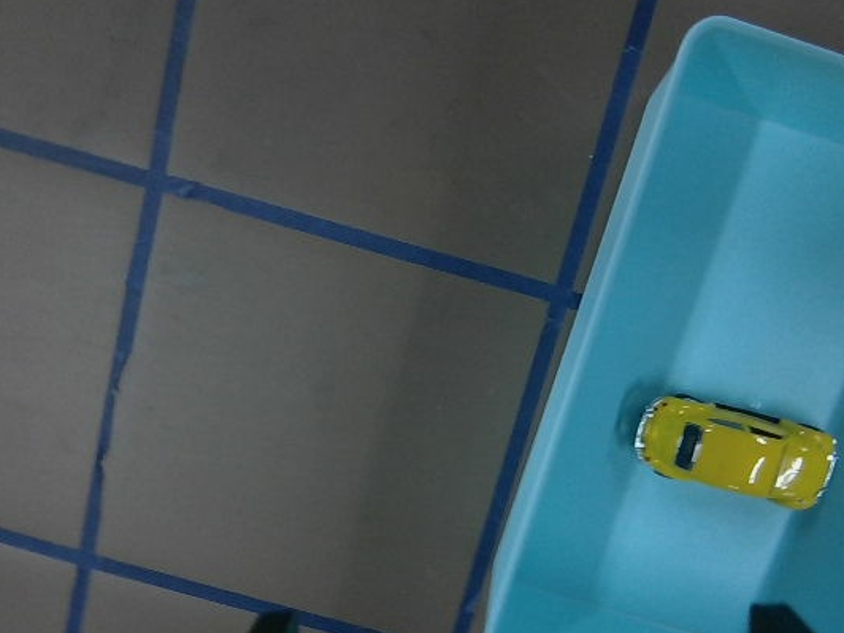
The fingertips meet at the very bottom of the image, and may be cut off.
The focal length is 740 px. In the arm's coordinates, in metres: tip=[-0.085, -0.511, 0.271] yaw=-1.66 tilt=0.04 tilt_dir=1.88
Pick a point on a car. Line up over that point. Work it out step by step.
Car: pixel (744, 452)
Where the gripper would land: (502, 397)
Offset right in the picture ≈ 0.130 m
Offset up in the picture ≈ -0.028 m
Picture right, in the arm's axes = (cos(yaw), sin(yaw)) = (cos(-1.66), sin(-1.66)) = (-0.089, -0.996)
Picture up, in the arm's axes = (-sin(yaw), cos(yaw)) = (0.996, -0.089)
Move = offset right * picture right + offset up * picture up = 0.130 * (-0.089, -0.996) + (-0.028) * (0.996, -0.089) = (-0.039, -0.127) m
Goal = tip + move = (-0.085, -0.511) + (-0.039, -0.127) = (-0.124, -0.638) m
Length of the move = sqrt((-0.039)^2 + (-0.127)^2) = 0.133 m
Lined up before the move (within 0.02 m)? 0.133 >= 0.02, so no
